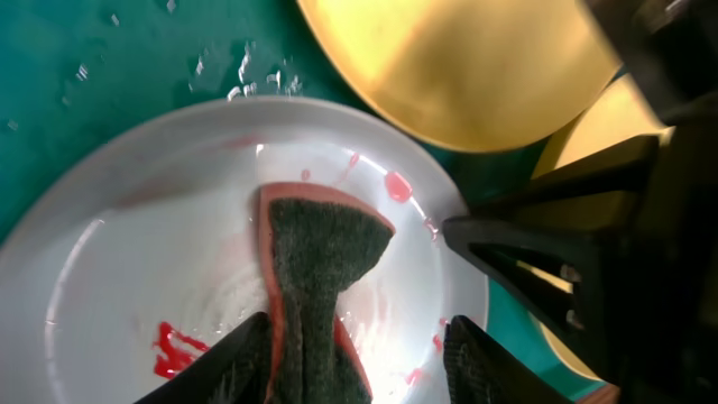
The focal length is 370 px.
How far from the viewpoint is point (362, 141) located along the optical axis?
154 mm

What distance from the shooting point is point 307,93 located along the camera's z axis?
0.483 feet

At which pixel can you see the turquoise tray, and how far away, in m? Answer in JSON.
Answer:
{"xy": [91, 77], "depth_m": 0.121}

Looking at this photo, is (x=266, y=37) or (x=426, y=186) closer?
(x=266, y=37)

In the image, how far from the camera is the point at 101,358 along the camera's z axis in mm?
133

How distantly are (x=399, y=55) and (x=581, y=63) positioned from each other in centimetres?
10.0

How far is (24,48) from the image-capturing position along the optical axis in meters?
0.11

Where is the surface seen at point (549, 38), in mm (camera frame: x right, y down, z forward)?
(94, -82, 180)

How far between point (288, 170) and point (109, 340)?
0.301 feet

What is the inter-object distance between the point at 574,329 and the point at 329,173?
0.354 ft

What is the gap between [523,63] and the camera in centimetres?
17.7

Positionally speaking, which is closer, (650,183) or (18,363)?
(650,183)

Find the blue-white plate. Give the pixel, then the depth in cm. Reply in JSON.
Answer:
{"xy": [134, 258], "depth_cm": 13.3}

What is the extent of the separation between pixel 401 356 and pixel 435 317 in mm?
26

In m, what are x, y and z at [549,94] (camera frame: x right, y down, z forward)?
(0.094, -0.054, 0.180)

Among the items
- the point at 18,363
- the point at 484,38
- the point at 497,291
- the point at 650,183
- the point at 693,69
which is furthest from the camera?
the point at 497,291

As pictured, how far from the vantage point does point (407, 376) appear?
0.614 feet

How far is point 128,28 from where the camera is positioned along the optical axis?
0.401 feet

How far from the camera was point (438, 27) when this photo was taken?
15.7 cm

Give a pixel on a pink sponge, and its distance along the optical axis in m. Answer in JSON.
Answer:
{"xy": [320, 253], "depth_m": 0.128}
